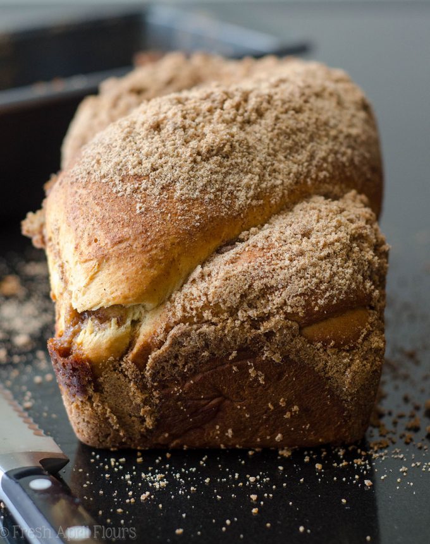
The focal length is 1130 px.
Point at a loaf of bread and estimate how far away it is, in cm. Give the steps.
Position in the image: (220, 260)
Edge pixels: (188, 447), (251, 61)
Apparent size = √((251 − 188)² + (447 − 61)²) = 391 px
Physical size ≈ 13.0 cm
Depth = focal length × physical size ÷ apparent size = 1130 × 13.0 ÷ 391 = 37.6 cm
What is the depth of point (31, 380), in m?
0.44
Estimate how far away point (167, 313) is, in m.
0.36
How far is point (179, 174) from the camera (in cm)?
37.5
